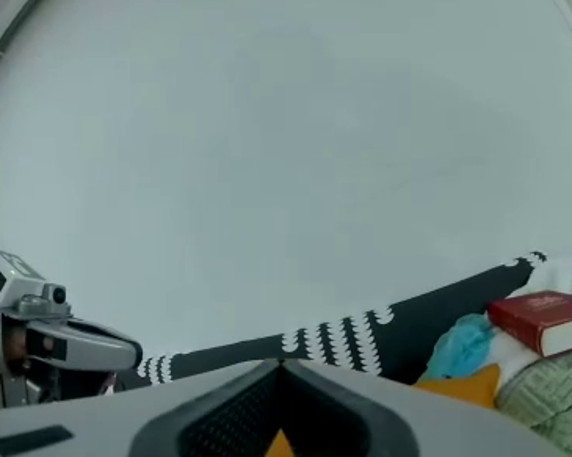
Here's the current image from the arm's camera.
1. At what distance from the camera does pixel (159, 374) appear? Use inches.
Roughly 26.3 inches from the viewpoint.
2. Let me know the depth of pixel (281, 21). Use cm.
Looks like 54.8 centimeters.
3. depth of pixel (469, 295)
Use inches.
20.1 inches from the camera.
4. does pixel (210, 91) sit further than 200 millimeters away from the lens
Yes
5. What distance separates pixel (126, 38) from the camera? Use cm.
It's roughly 61.8 centimeters from the lens.
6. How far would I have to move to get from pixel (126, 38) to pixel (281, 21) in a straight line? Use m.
About 0.564 meters, straight-line.
